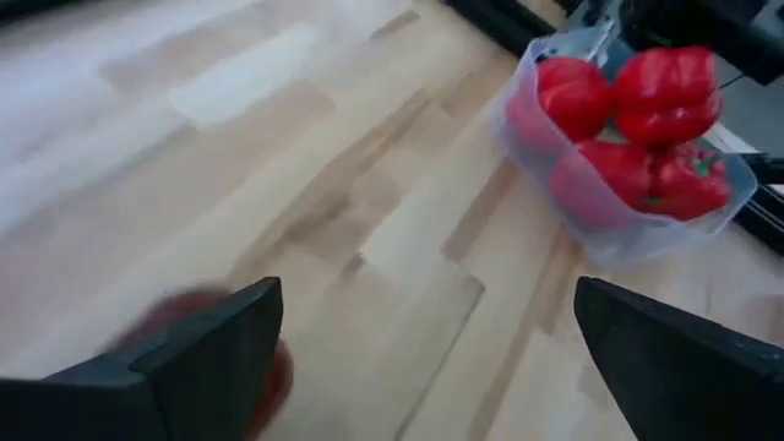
Along the gripper's own up/down axis, how far is the red bell pepper located at [668, 97] from the gripper's pointing line (meters)? 0.04 up
Gripper needs to go left or right to reach the red bell pepper located at [668, 97]? right
Camera distance of the red bell pepper located at [668, 97] (meters)? Number only. 0.30
